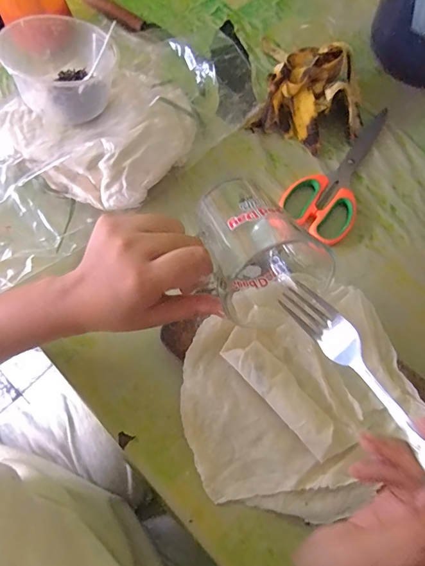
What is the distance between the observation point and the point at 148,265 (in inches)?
9.16

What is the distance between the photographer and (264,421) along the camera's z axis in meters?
0.320

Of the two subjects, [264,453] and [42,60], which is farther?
[42,60]

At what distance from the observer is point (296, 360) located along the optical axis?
33.8 cm

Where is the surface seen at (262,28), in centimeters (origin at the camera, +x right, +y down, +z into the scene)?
(6.5, -33.5, 50.5)

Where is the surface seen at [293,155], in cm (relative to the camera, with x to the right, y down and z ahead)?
(9.1, -14.4, 43.5)

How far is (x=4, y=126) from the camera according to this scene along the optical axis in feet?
1.276

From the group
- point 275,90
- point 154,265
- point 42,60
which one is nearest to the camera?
point 154,265

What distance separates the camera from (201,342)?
0.336 meters

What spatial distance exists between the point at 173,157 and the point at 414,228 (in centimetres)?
26.9

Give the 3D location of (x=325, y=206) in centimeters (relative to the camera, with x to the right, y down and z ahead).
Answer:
(12.0, -8.1, 40.6)

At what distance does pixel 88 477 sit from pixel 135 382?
0.585 ft

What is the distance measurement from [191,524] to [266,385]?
0.408ft

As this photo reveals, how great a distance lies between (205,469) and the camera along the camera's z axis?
0.320 metres

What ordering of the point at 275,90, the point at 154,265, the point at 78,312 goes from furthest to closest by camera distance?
the point at 275,90
the point at 78,312
the point at 154,265

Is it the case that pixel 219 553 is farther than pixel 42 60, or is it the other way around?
pixel 42 60

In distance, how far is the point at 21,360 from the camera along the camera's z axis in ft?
3.540

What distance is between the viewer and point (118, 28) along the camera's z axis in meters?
0.457

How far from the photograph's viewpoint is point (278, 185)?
1.360 ft

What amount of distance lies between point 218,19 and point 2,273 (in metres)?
0.419

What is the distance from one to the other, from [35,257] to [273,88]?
310mm

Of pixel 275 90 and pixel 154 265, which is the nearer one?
pixel 154 265

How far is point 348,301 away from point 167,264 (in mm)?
194
